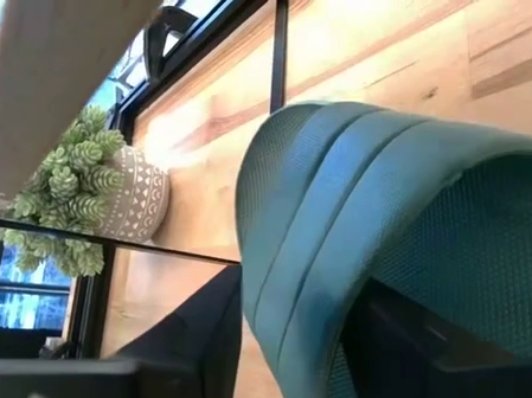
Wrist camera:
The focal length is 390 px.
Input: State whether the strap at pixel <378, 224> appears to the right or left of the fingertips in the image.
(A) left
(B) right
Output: (B) right
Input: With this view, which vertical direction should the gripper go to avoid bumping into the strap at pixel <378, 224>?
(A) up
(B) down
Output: (B) down
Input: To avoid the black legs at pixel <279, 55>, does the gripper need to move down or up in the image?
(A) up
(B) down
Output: (B) down
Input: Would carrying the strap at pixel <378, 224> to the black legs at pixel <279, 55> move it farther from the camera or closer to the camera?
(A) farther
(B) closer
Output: (A) farther
